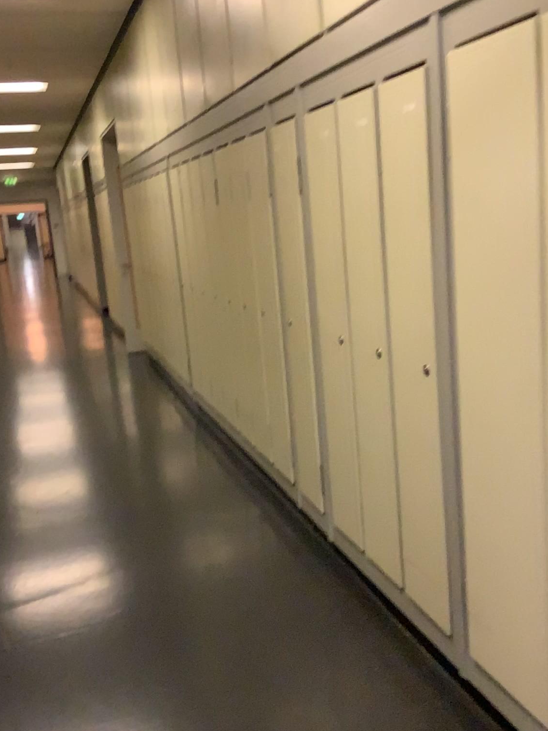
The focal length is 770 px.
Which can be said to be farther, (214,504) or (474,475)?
(214,504)

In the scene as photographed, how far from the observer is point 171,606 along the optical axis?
9.32ft

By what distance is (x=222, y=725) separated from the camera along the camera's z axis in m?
2.18

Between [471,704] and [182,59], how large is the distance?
3.87m

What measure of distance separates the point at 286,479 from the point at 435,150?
210 cm

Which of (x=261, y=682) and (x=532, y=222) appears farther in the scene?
(x=261, y=682)

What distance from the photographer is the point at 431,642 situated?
7.86 ft

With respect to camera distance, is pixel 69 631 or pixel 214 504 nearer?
pixel 69 631

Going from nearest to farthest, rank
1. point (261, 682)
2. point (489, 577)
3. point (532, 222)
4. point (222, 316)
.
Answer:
point (532, 222)
point (489, 577)
point (261, 682)
point (222, 316)

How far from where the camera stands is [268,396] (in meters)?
3.76

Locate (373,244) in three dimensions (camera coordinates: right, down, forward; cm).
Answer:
(31, -38, 238)

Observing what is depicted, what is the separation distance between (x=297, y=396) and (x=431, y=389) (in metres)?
1.24

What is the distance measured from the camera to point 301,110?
2869 mm

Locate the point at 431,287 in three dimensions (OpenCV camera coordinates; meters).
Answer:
(0.42, -0.21, 2.03)

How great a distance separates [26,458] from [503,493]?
3510mm

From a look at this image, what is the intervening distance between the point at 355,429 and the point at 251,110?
1609 mm

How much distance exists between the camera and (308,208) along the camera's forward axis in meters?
2.90

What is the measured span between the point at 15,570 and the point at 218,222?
215 cm

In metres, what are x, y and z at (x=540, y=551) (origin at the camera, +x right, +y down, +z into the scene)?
(0.60, 0.42, 1.73)

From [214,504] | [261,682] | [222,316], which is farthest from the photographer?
[222,316]

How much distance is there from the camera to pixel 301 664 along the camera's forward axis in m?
2.43

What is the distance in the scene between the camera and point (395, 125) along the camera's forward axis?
6.99 feet

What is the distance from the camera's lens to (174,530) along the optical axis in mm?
3520
